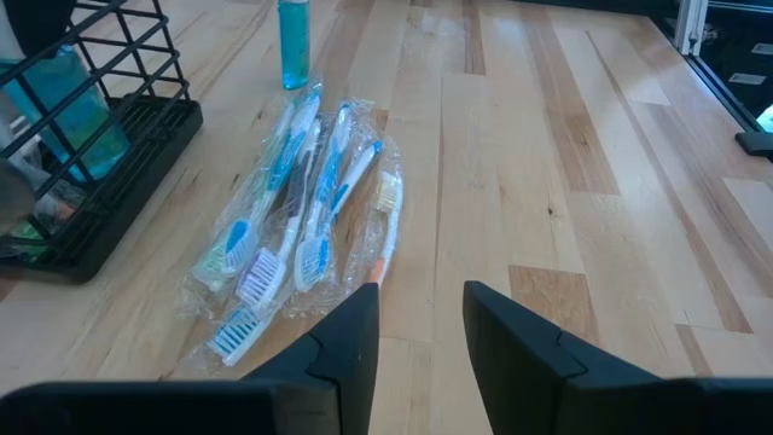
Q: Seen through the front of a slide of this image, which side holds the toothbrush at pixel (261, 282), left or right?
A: Left.
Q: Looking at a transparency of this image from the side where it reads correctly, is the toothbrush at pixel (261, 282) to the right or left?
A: Left.
